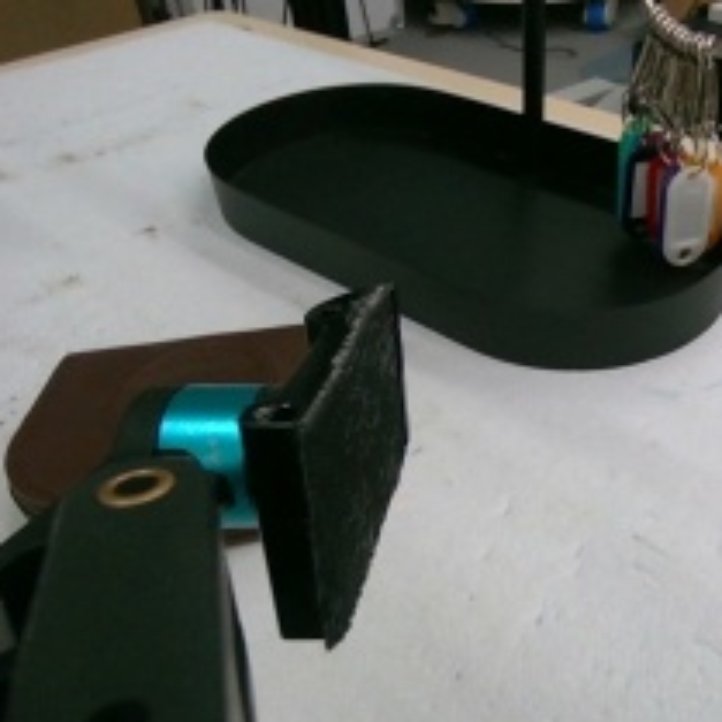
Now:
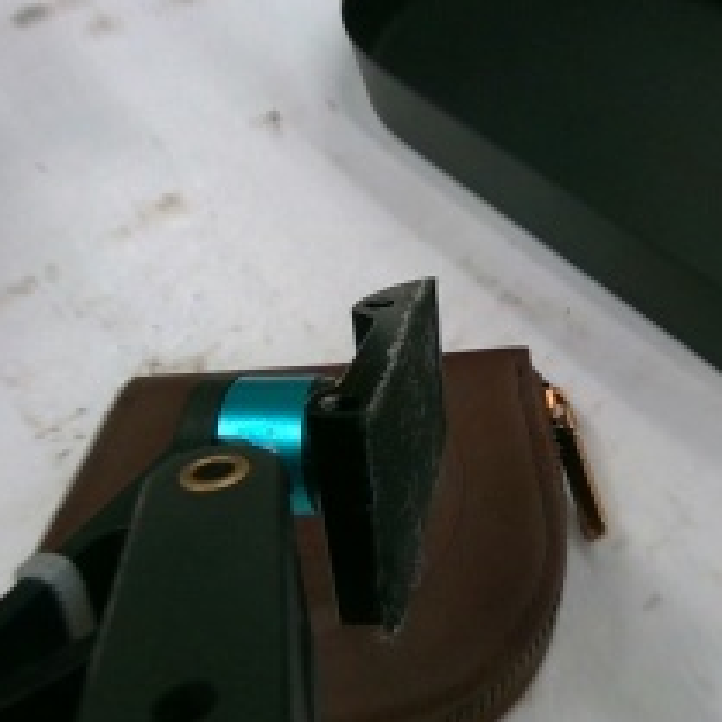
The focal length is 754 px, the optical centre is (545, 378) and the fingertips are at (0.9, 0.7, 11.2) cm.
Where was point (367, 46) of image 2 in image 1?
[228, 179]
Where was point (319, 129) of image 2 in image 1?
[186, 235]
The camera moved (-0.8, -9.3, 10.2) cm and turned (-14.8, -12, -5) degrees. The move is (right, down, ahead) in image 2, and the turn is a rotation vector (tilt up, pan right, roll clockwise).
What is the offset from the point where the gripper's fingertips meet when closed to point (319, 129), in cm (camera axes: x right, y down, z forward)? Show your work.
In image 1: (186, 235)
Lens distortion: small
Corrected for the turn = (186, 235) rotated by (14.8, 12, 5) degrees = (365, 11)
Disparity in y = 11 - 129 = -118 px
Pixels from centre = 11 - 378 = -367 px
Depth = (focal length * move down - pixels from centre * move ahead) / disparity = (754 * (-9.3) - (-367) * 10.2) / (-118) = (-7012.2 - (-3743.4)) / (-118) = -3268.8 / (-118) = 27.7 cm
Right of the camera = (x - centre x) * depth / focal length = (319 - 545) * 27.7 / 754 = -8.3 cm
Down from the camera = (y - centre y) * depth / focal length = (129 - 378) * 27.7 / 754 = -9.1 cm
Offset = (right, down, depth) - fingertips = (-8.3, -9.1, 27.7) - (0.9, 0.7, 11.2) = (-9.2, -9.8, 16.5) cm
Between the fingers? no
